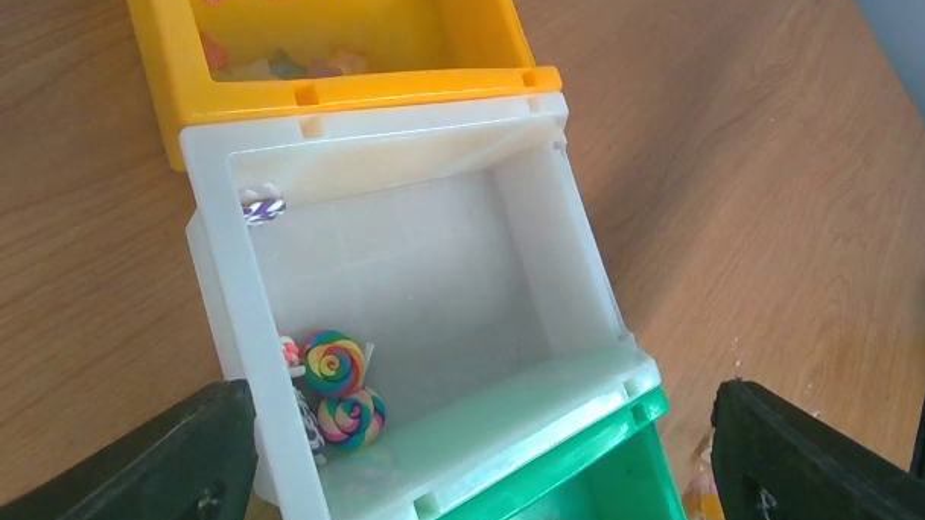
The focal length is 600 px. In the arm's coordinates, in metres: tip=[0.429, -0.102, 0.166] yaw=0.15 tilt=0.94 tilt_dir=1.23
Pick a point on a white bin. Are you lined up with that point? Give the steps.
White bin: at (431, 239)
Going straight down, the gripper lands at: (256, 422)
Error right in the image ~ 0.068 m
Error up in the image ~ 0.081 m
Image right, in the arm's axes = (cos(yaw), sin(yaw)) = (cos(0.15), sin(0.15)) = (0.989, 0.149)
Image up, in the arm's axes = (-sin(yaw), cos(yaw)) = (-0.149, 0.989)
Move = error right * image right + error up * image up = 0.068 * (0.989, 0.149) + 0.081 * (-0.149, 0.989) = (0.055, 0.090) m
Goal = tip + move = (0.429, -0.102) + (0.055, 0.090) = (0.484, -0.012) m
Distance to move = sqrt(0.055**2 + 0.090**2) = 0.105 m
Lined up (within 0.02 m)? 0.105 >= 0.02, so no
